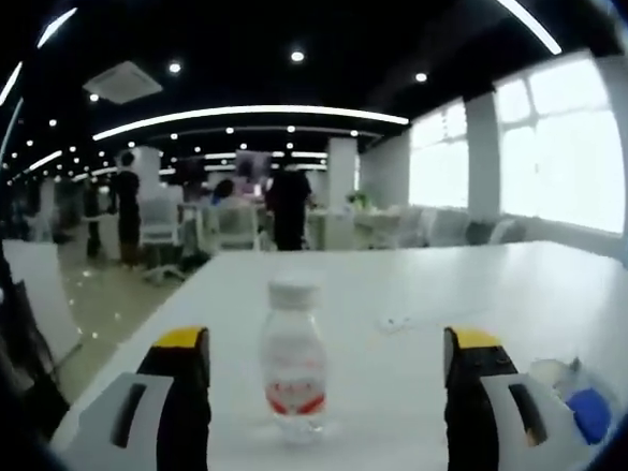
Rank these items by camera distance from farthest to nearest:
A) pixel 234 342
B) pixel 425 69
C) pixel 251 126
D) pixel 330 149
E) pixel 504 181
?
pixel 330 149 > pixel 251 126 > pixel 425 69 > pixel 504 181 > pixel 234 342

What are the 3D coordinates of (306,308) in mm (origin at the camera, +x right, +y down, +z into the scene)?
(-5, 47, 143)

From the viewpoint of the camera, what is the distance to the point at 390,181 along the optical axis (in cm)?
501.6

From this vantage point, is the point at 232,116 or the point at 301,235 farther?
the point at 232,116

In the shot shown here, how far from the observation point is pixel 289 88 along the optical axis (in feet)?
10.338

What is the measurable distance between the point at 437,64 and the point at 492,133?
1.208 metres

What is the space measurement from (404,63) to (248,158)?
8.436 ft

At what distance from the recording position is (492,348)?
66 mm

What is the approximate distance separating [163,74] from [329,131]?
3857 millimetres

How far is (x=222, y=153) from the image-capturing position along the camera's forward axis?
471.6 cm

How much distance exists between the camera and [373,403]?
204mm

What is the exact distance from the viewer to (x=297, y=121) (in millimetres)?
4555

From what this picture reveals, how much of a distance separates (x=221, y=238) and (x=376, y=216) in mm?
2042

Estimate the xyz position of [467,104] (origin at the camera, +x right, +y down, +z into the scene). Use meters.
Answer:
(2.215, -1.920, 2.359)

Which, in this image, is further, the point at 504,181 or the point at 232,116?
the point at 232,116

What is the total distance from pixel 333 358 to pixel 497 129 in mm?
3175

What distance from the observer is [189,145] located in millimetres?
4482

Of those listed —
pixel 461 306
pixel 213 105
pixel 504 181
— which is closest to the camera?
pixel 461 306

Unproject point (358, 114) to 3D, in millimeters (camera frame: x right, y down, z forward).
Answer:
(793, -2244, 3745)

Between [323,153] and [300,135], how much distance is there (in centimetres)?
74.2

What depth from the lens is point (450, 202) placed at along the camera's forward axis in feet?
10.127

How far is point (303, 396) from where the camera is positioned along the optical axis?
13.8 centimetres

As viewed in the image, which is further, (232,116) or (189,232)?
(232,116)
